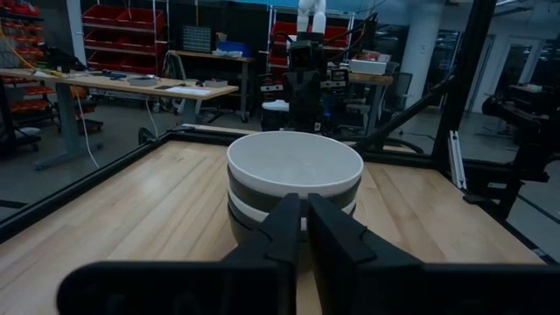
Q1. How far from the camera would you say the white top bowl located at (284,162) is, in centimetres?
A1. 35.3 cm

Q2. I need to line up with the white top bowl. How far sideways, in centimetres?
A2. Left: 0.8 cm

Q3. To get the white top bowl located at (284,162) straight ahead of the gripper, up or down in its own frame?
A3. Down

